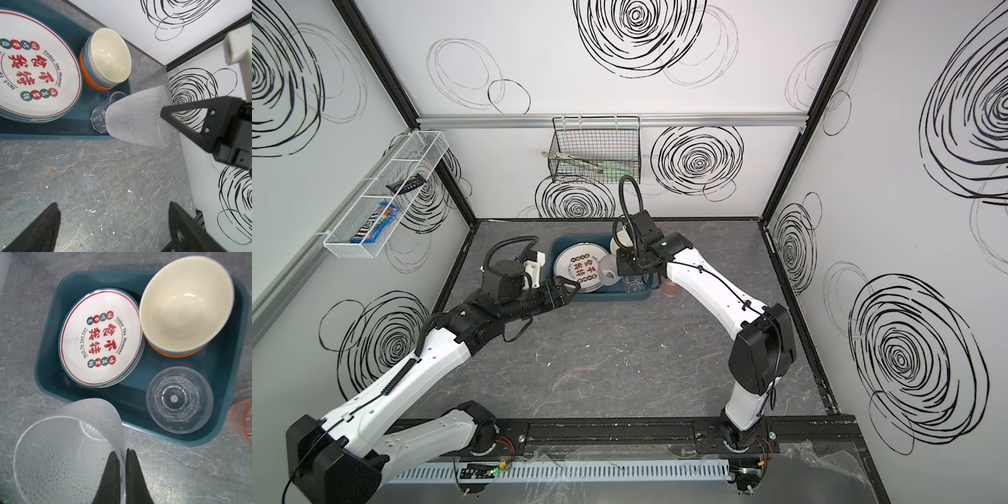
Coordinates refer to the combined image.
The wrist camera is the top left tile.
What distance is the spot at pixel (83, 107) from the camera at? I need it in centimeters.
The depth is 35.4 cm.

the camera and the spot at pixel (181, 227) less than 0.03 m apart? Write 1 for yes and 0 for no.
0

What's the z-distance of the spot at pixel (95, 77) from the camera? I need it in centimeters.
Looks like 31.4 cm.

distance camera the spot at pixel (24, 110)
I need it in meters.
About 0.226 m from the camera.

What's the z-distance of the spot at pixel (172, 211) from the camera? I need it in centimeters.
That's 8.9 cm.

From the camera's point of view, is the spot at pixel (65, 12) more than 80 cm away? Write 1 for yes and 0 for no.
0

